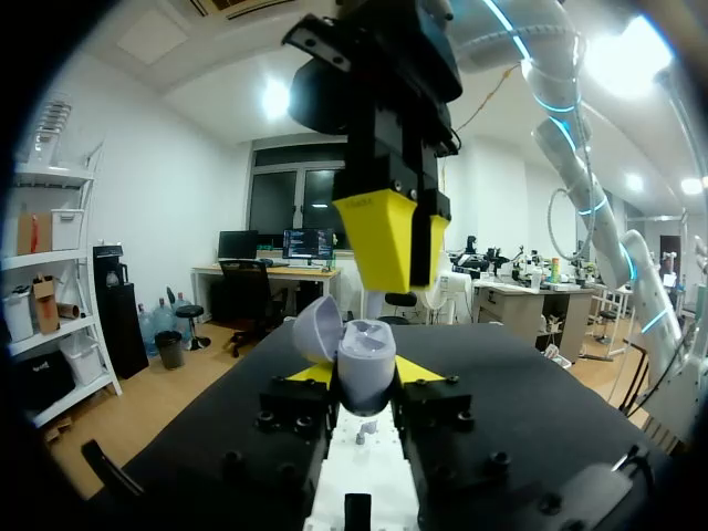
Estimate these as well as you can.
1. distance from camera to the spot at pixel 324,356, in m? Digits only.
0.1
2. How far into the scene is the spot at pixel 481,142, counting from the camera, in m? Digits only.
2.4
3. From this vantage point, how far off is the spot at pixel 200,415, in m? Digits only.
0.2
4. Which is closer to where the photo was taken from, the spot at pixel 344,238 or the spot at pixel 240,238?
spot at pixel 240,238
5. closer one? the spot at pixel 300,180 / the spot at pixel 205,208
spot at pixel 205,208
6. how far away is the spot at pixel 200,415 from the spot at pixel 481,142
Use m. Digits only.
3.3
